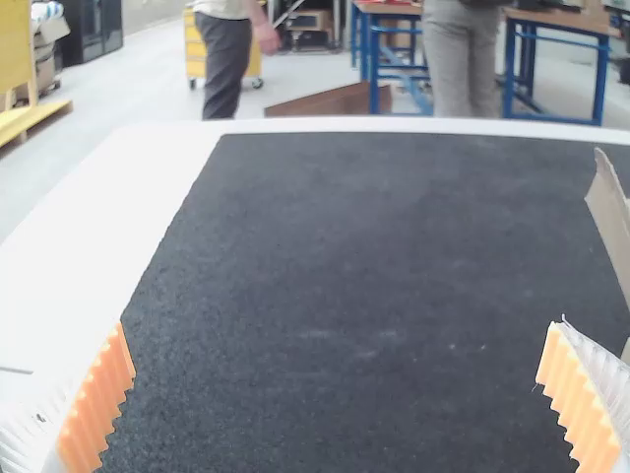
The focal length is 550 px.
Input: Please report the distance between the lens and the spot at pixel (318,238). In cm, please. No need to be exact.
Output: 60 cm
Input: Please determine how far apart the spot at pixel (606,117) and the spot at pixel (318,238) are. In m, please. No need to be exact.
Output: 4.52 m
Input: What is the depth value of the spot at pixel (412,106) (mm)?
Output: 3678 mm
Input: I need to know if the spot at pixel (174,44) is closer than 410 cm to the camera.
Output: nope
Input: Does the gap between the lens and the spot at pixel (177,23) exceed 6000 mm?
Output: yep
